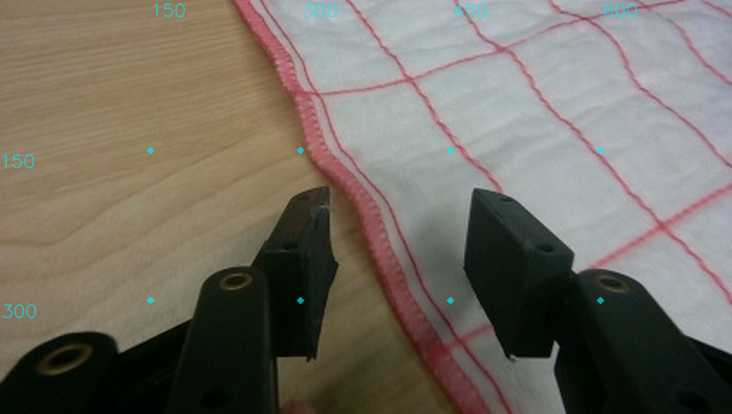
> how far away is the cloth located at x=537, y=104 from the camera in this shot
Approximately 15.2 centimetres
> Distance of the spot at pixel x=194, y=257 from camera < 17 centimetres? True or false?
True
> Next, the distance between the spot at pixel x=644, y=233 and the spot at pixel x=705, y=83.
Approximately 9.8 centimetres
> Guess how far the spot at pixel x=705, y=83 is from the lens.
Approximately 17.0 centimetres
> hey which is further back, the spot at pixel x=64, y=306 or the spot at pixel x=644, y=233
The spot at pixel x=644, y=233
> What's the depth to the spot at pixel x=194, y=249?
Approximately 10.8 centimetres
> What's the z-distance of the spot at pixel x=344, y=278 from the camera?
Approximately 10.8 centimetres
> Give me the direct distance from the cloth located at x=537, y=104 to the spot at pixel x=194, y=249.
Approximately 13.8 centimetres
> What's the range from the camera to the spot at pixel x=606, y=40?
Approximately 17.8 centimetres
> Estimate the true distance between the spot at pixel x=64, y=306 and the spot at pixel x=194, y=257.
Approximately 3.3 centimetres
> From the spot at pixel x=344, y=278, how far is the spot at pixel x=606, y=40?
Approximately 17.3 centimetres
